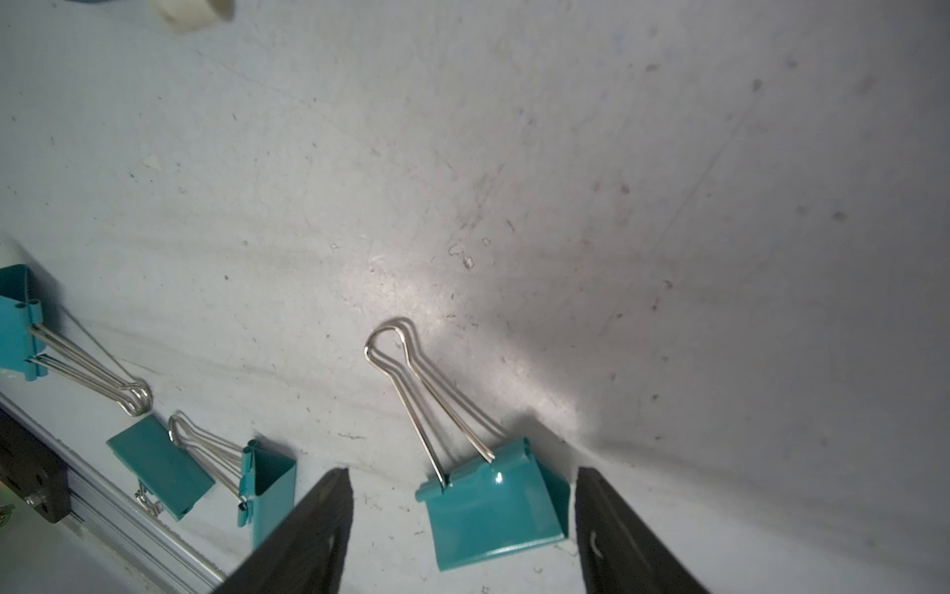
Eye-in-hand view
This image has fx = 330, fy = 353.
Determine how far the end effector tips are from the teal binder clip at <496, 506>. 0.8 in
